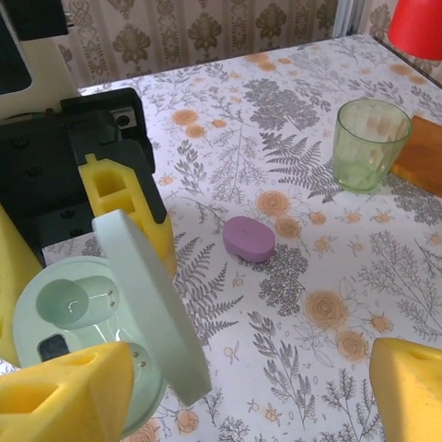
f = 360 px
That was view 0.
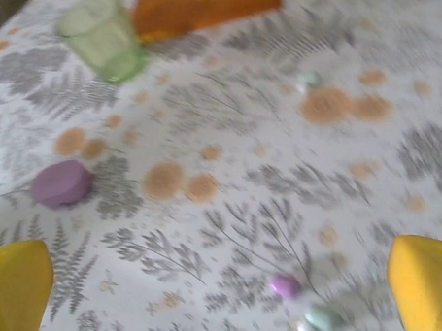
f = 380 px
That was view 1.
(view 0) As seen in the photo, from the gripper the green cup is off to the right.
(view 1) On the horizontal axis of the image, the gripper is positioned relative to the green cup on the right.
